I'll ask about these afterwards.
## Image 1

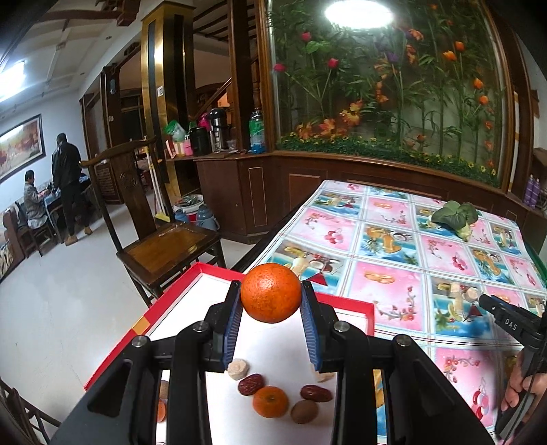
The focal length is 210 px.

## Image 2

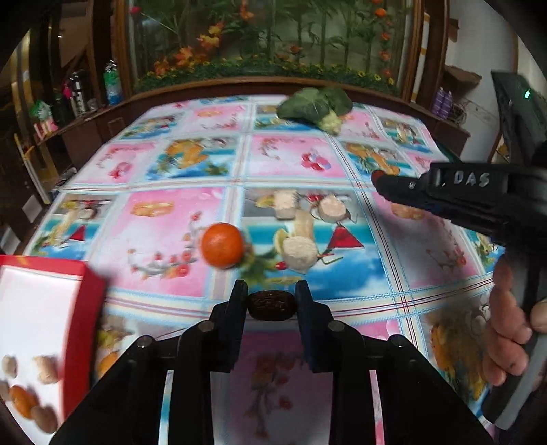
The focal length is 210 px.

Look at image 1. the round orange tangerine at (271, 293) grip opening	0.032 m
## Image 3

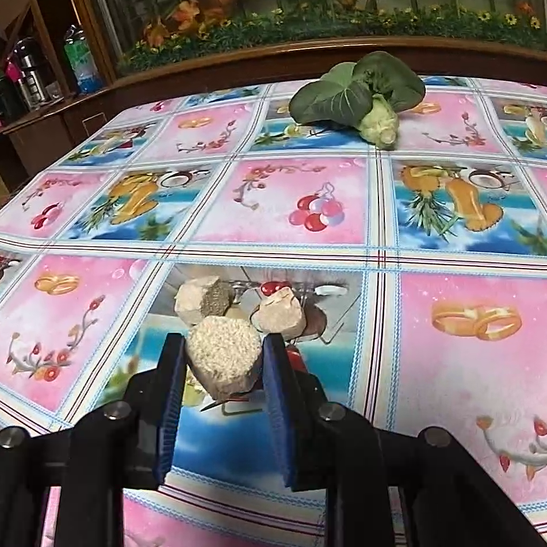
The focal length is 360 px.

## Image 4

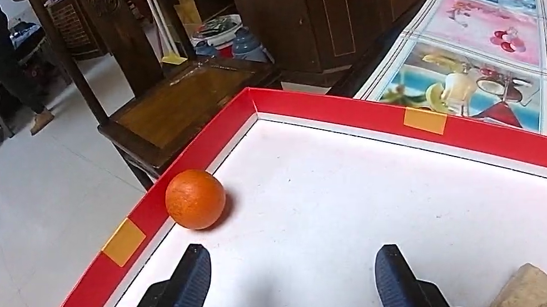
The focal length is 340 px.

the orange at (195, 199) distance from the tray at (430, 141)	0.139 m
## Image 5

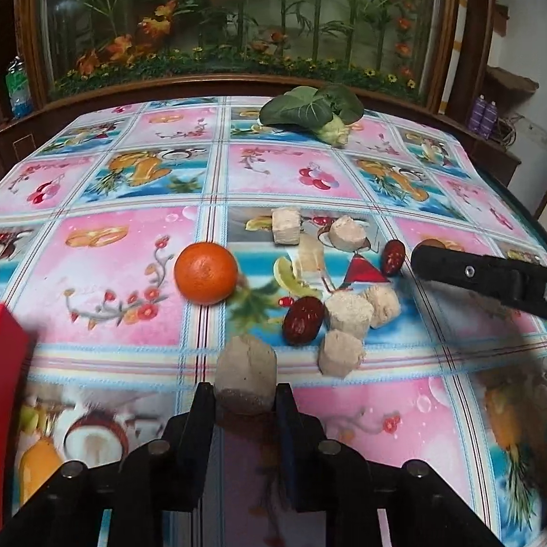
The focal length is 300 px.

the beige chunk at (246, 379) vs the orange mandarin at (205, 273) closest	the beige chunk
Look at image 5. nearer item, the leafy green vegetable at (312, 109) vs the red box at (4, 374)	the red box
